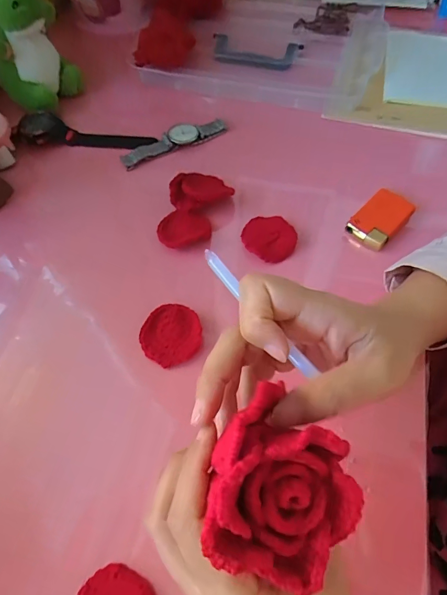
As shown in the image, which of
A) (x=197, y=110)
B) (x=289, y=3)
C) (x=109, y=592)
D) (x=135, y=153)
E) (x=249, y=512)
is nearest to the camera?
(x=249, y=512)

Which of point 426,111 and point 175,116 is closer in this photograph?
point 426,111

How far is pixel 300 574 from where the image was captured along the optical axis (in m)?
0.163

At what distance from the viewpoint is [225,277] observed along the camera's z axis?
0.706ft

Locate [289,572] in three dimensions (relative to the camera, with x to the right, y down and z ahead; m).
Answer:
(0.028, 0.117, 0.162)

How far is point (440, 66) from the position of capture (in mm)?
501

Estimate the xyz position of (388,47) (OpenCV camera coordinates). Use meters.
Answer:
(0.202, -0.306, 0.490)

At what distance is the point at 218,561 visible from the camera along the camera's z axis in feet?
0.489

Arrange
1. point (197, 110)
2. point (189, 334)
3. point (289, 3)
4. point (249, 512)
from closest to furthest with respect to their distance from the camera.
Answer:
point (249, 512) < point (189, 334) < point (197, 110) < point (289, 3)

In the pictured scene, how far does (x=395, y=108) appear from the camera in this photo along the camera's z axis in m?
0.433

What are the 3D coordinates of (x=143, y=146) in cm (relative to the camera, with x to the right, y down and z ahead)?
(-8.6, -16.2, 42.2)

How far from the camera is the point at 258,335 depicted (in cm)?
18.8

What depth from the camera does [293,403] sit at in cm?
18.3

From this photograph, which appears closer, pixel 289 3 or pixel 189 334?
pixel 189 334

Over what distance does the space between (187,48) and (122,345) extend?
24.82 inches

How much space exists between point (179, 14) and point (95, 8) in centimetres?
11.1

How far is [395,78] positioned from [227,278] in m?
0.461

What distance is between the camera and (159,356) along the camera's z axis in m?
0.308

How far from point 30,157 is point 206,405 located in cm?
39.1

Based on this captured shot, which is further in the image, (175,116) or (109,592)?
(175,116)

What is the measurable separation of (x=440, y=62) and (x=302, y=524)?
22.23 inches

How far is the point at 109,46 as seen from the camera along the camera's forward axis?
541 mm

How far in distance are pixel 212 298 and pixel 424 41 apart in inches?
21.84
